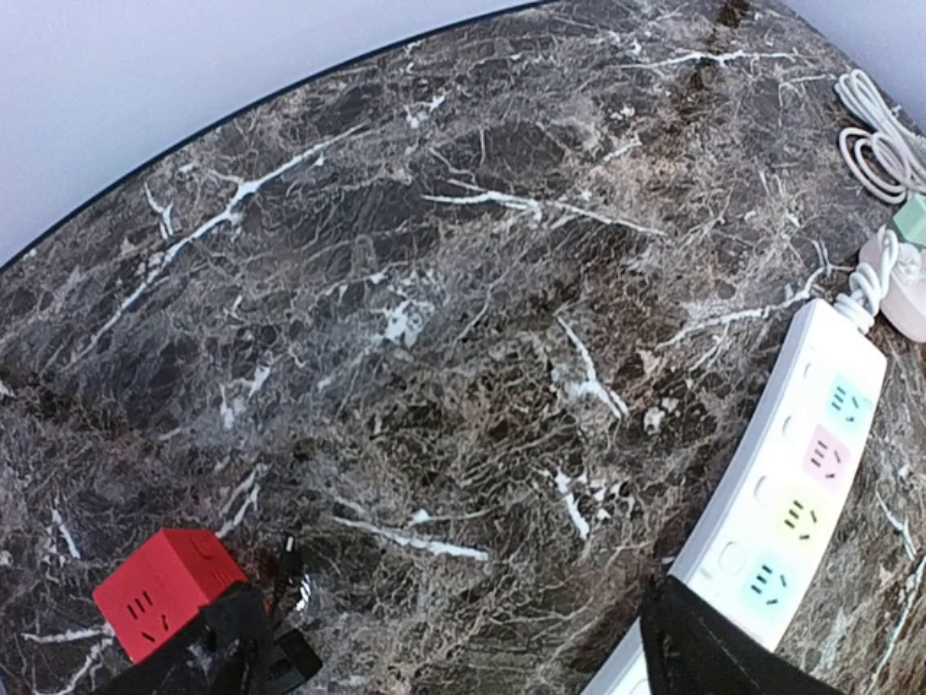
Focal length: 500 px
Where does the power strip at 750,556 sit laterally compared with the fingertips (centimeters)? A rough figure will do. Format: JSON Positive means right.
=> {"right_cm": 16}
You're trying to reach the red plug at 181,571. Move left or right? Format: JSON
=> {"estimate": "left"}
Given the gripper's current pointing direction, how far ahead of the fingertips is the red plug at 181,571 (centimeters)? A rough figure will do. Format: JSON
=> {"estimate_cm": 7}
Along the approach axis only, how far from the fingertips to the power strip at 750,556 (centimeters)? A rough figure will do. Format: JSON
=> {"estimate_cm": 9}
